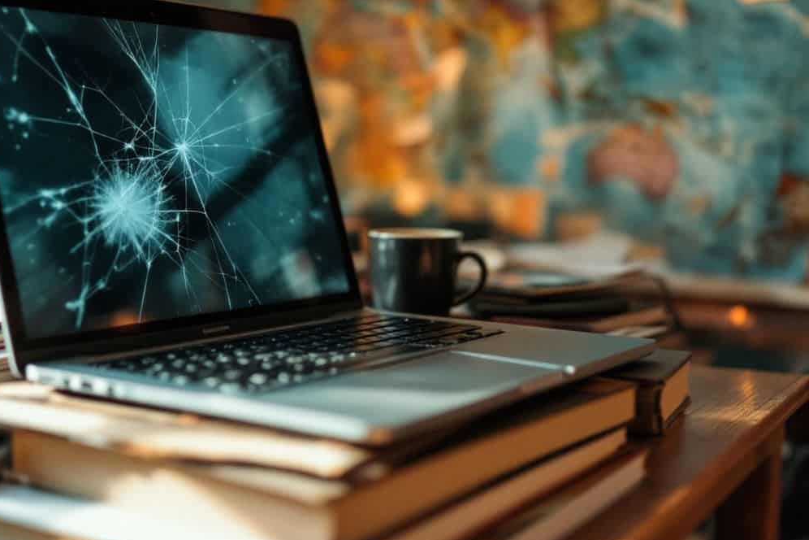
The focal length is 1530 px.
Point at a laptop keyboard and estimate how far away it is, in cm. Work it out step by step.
Location: (296, 352)
Opposite edges: (89, 365), (495, 329)
Size in the image = √((495 − 89)² + (365 − 329)²) = 408 px
True size ≈ 23.4 cm
Depth = focal length × true size ÷ size in the image = 1530 × 23.4 ÷ 408 = 87.8 cm
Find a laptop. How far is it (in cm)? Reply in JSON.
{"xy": [200, 223], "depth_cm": 96.9}
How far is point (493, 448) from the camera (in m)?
0.779
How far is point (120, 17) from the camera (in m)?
0.962
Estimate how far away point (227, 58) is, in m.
1.034
